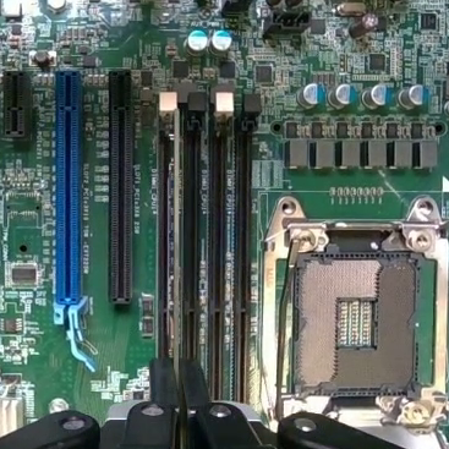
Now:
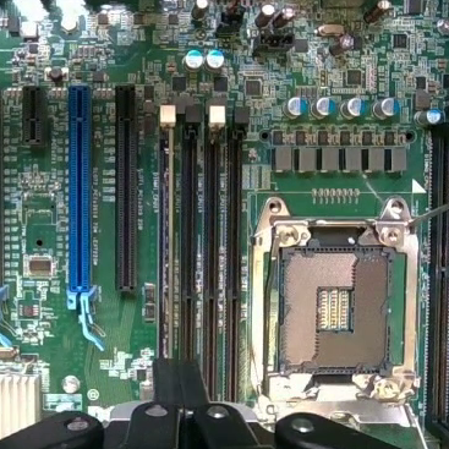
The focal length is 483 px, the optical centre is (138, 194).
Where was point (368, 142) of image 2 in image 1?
[393, 135]
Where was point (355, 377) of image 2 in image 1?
[379, 400]
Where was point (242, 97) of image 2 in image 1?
[252, 84]
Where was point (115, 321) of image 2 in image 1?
[108, 336]
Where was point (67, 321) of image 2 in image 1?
[54, 337]
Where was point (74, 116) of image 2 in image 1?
[61, 105]
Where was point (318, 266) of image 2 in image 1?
[337, 274]
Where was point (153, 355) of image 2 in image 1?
[151, 375]
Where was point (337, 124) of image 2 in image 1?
[358, 114]
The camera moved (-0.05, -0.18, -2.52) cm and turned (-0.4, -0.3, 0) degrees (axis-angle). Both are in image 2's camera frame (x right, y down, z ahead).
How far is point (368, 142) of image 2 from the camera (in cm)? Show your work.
In image 1: (393, 135)
Lens distortion: small
With the camera's turn undone = (393, 135) rotated by (0.4, 0.3, 0) degrees = (396, 131)
Parallax in x = 396 - 368 = 28 px
Pixels from centre = 396 - 138 = 258 px
Depth = (focal length * move right - pixels from centre * move ahead) / parallax = (483 * (-0.05) - 258 * (-2.52)) / 28 = (-24.15 - (-650.16)) / 28 = 626.01 / 28 = 22.4 cm
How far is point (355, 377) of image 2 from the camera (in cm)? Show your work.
In image 1: (379, 400)
Lens distortion: small
With the camera's turn undone = (379, 400) rotated by (0.4, 0.3, 0) degrees = (381, 397)
Parallax in x = 381 - 355 = 26 px
Pixels from centre = 381 - 138 = 243 px
Depth = (focal length * move right - pixels from centre * move ahead) / parallax = (483 * (-0.05) - 243 * (-2.52)) / 26 = (-24.15 - (-612.36)) / 26 = 588.21 / 26 = 22.6 cm
